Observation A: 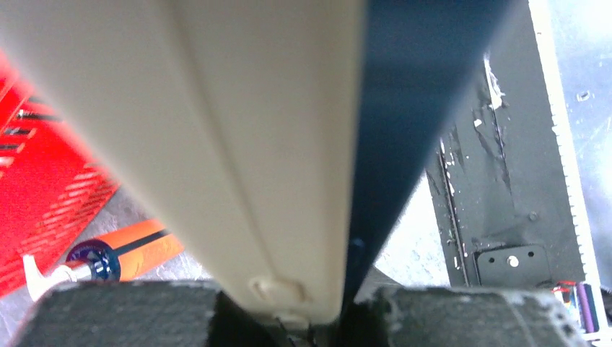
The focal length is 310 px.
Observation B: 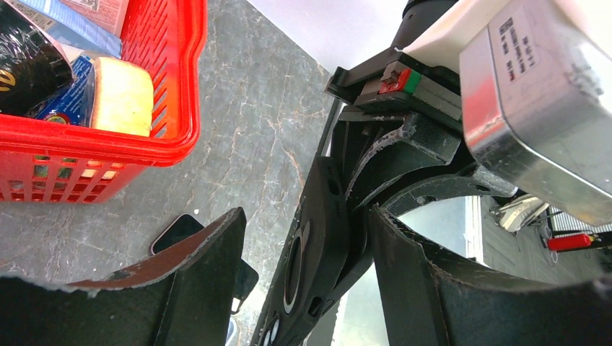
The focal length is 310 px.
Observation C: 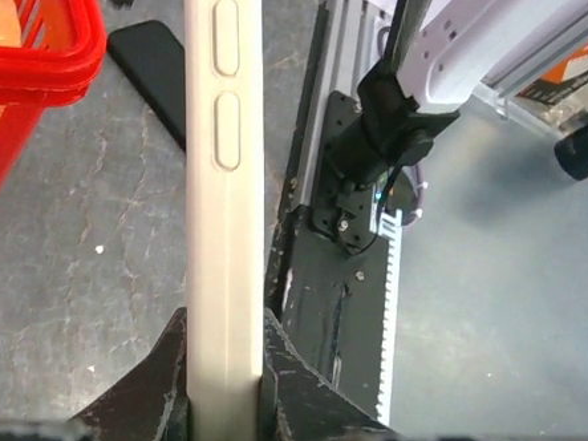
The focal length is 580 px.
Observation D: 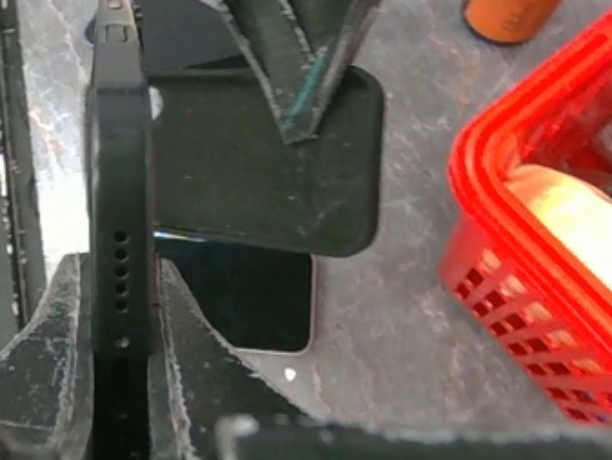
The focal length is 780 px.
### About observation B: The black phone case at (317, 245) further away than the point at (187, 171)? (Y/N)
N

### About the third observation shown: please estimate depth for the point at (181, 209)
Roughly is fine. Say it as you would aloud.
Five hundred eighteen millimetres

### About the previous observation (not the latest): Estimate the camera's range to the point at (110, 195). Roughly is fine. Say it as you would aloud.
Four hundred eighty-five millimetres

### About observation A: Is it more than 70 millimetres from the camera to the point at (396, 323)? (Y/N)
N

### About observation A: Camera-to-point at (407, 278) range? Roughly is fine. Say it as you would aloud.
Three hundred seventy-six millimetres

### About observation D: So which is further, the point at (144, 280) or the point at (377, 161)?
The point at (377, 161)

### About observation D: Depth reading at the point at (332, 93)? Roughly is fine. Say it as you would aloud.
Three hundred twenty-one millimetres

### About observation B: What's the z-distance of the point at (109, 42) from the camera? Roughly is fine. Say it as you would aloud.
Four hundred two millimetres

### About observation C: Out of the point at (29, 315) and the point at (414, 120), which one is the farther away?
The point at (414, 120)

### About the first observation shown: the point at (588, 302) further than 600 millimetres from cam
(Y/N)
N

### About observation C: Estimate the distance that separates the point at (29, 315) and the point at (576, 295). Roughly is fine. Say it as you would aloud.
Six hundred eighty-one millimetres

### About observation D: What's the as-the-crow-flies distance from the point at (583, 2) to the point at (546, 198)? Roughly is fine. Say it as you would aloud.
Two hundred eighty millimetres

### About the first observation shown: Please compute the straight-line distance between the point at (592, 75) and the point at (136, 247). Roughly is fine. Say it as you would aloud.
Five hundred two millimetres

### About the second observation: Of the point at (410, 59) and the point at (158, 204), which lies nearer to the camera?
The point at (410, 59)

